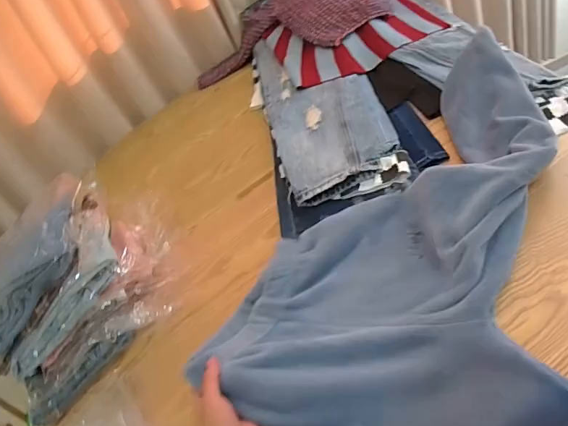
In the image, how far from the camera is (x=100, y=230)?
2.148 ft

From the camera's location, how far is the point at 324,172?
689 millimetres

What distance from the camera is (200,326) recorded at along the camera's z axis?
651 millimetres

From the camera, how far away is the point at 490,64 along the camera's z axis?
25.81 inches

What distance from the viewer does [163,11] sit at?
3.888ft

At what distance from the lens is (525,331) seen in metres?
0.43

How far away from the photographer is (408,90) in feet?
2.61
